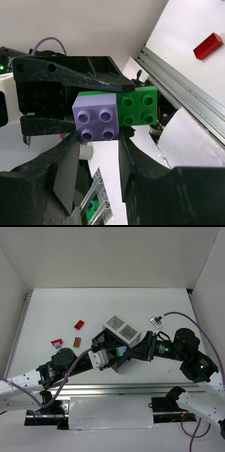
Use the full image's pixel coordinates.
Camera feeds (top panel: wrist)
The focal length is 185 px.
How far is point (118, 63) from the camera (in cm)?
84.1
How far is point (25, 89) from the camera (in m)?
0.19
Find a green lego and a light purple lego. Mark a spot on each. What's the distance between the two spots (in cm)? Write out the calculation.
Green lego: pixel (138, 106), depth ≈ 14.1 cm
Light purple lego: pixel (96, 115), depth ≈ 13.2 cm
Difference across the image ≈ 3.2 cm
Depth difference = 14.1 - 13.2 = 0.9 cm
Total distance = √(difference across the image² + depth difference²) = √(3.2² + 0.9²) = 3.3 cm
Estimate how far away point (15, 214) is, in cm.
5.3
